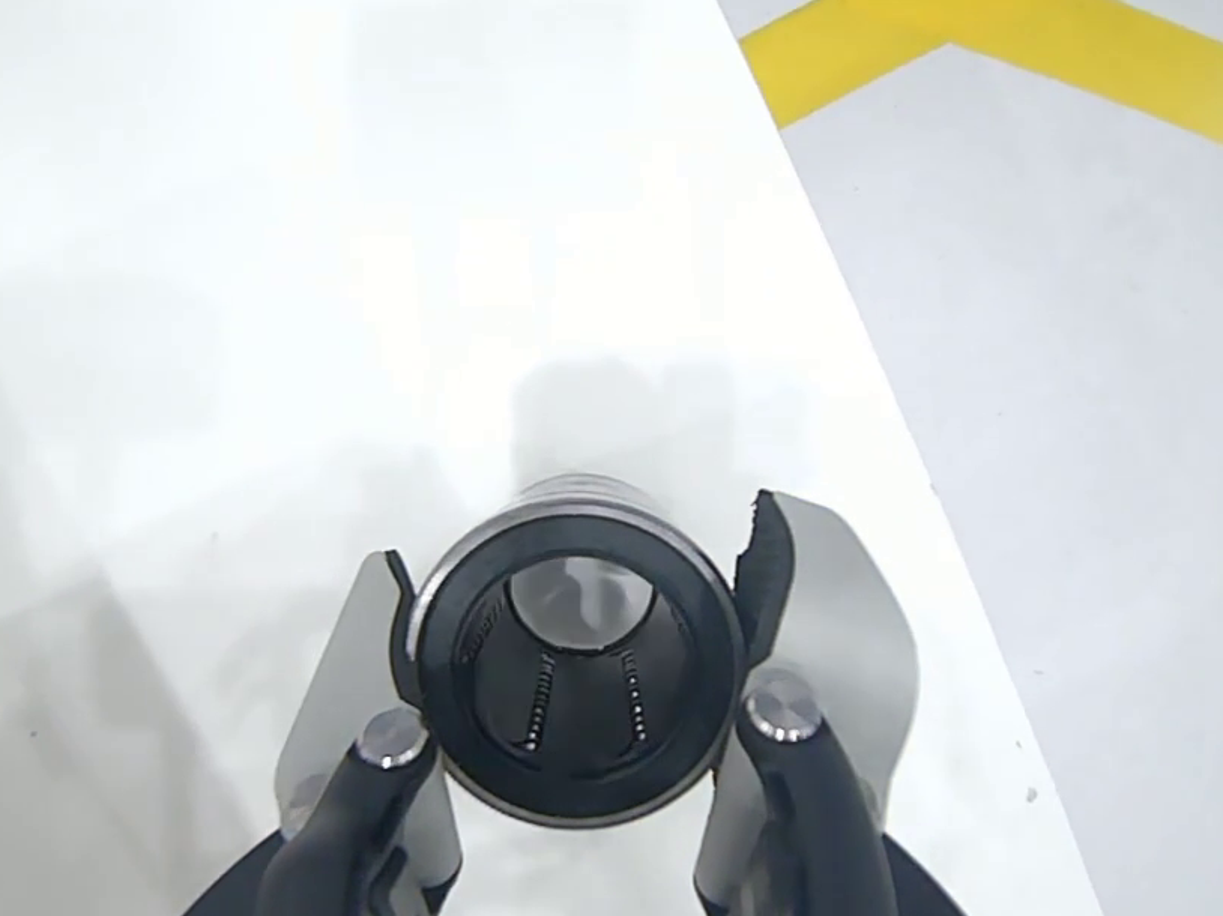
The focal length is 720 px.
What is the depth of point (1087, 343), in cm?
71.9
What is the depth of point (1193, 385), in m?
0.72
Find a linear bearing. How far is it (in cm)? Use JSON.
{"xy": [576, 696], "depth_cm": 12.2}
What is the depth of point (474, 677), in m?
0.11
